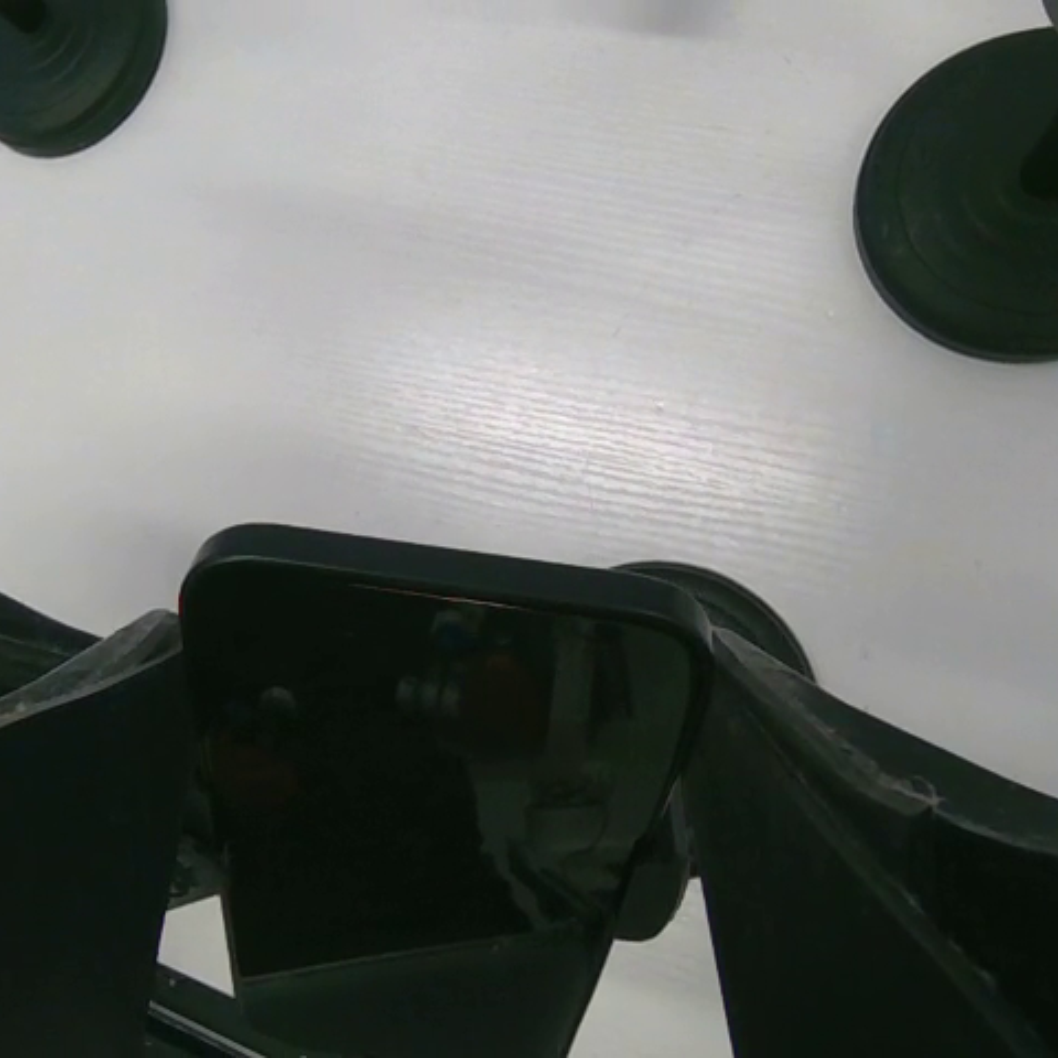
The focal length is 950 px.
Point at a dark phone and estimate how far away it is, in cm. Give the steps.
Position in the image: (448, 695)
Opposite edges: (205, 758), (707, 685)
Size in pixels = sqrt((707 - 205)^2 + (758 - 685)^2) = 507 px
Physical size ≈ 7.0 cm
Depth = focal length * physical size / size in pixels = 950 * 7.0 / 507 = 13.1 cm
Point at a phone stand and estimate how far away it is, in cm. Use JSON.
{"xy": [1045, 192], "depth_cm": 30.3}
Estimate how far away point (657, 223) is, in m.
0.360
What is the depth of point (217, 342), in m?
0.413
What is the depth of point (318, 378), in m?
0.397
